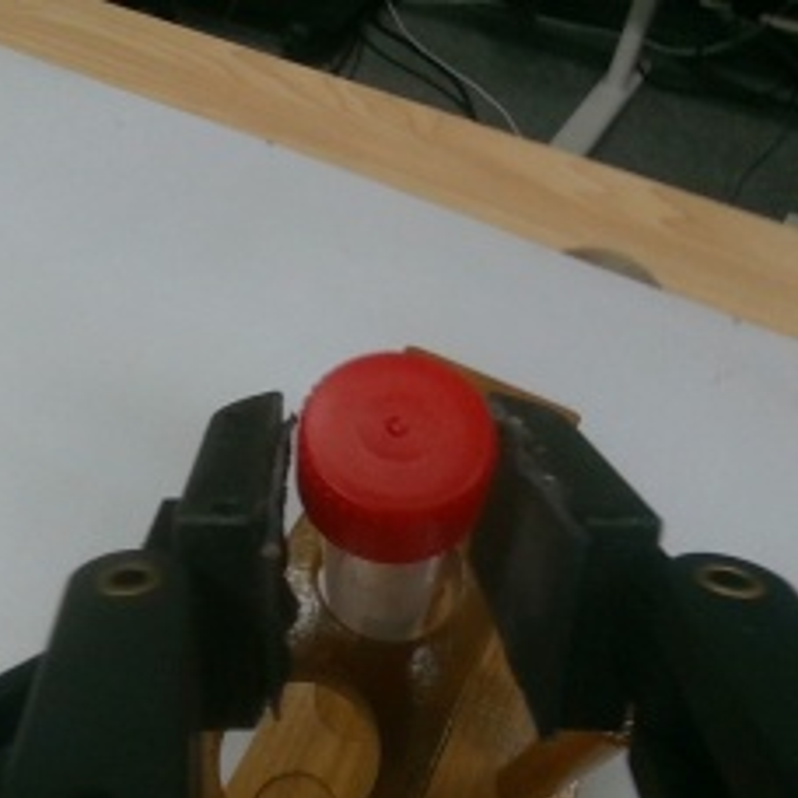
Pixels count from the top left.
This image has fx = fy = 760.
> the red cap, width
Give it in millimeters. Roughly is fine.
17 mm
